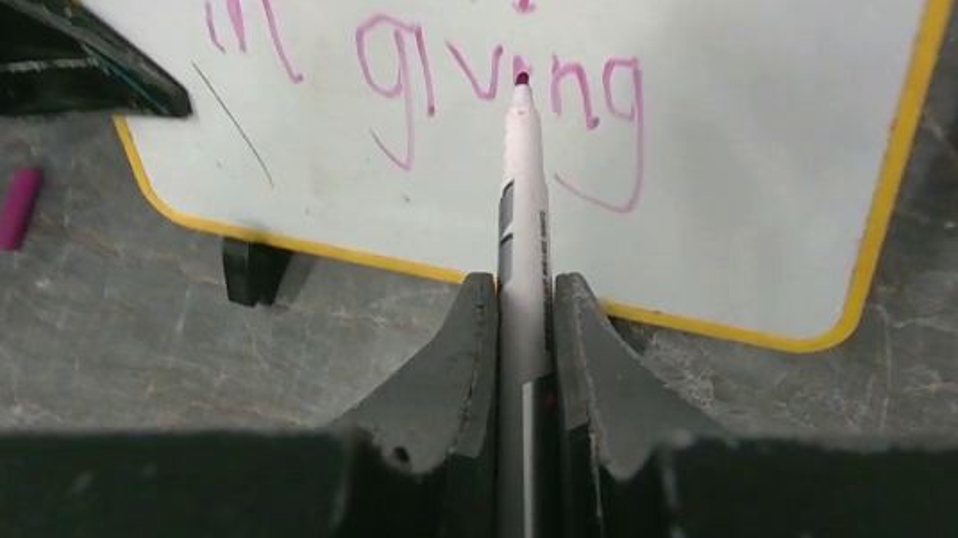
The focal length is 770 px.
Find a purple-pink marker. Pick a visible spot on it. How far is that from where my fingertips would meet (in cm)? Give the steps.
Where the fingertips would meet: pixel (533, 290), depth ~ 14.9 cm
Purple-pink marker: pixel (15, 217), depth ~ 37.6 cm
Ahead = object depth - fingertip depth = 37.6 - 14.9 = 22.7 cm
Right of the fingertips ~ -25.7 cm
Down from the fingertips ~ -0.9 cm
Distance = sqrt(ahead**2 + right**2 + down**2) = sqrt(22.7**2 + (-25.7)**2 + (-0.9)**2) = 34.3 cm
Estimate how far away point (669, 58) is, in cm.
23.7
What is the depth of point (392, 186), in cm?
29.7
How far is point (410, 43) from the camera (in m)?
0.264
